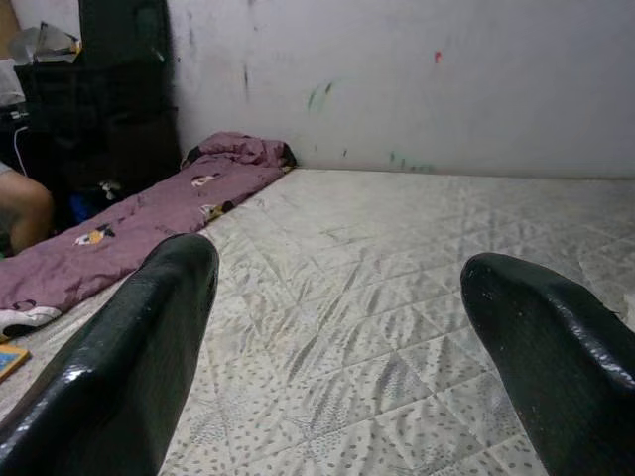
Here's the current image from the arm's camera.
Work out which of the spot at (19, 375) and the spot at (433, 240) is closer to the camera.
=> The spot at (19, 375).
Could you estimate how much farther the spot at (74, 309) is from the camera than the spot at (506, 330)?
=> 78.7 cm.
Who's farther from the camera here, the spot at (369, 338) or the spot at (497, 272)?
=> The spot at (369, 338).
How far is the spot at (81, 241) from where the picture was taken?
=> 115.9 cm.
Measure how far the spot at (369, 338) and the spot at (74, 309) are from each other.
=> 64.1 cm.
